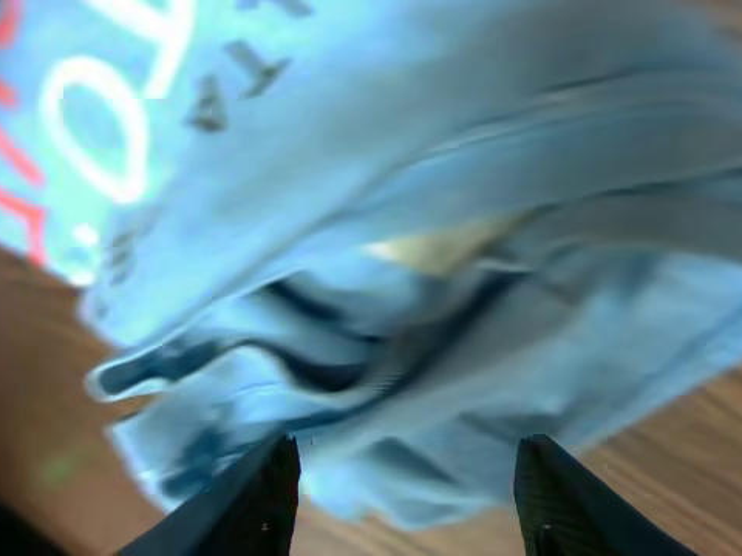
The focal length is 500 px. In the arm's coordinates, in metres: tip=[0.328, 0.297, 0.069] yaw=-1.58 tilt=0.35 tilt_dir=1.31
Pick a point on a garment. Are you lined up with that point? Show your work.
Garment: at (552, 139)
Where the gripper would land: (484, 311)
Gap right in the image: about 0.017 m
Gap up in the image: about 0.055 m
Image right, in the arm's axes = (cos(yaw), sin(yaw)) = (cos(-1.58), sin(-1.58)) = (-0.009, -1.000)
Image up, in the arm's axes = (-sin(yaw), cos(yaw)) = (1.000, -0.009)
Move = gap right * image right + gap up * image up = 0.017 * (-0.009, -1.000) + 0.055 * (1.000, -0.009) = (0.055, -0.017) m
Goal = tip + move = (0.328, 0.297) + (0.055, -0.017) = (0.383, 0.280) m
Distance to move = sqrt(0.055^2 + (-0.017)^2) = 0.058 m
Lined up (within 0.02 m)? 0.058 >= 0.02, so no
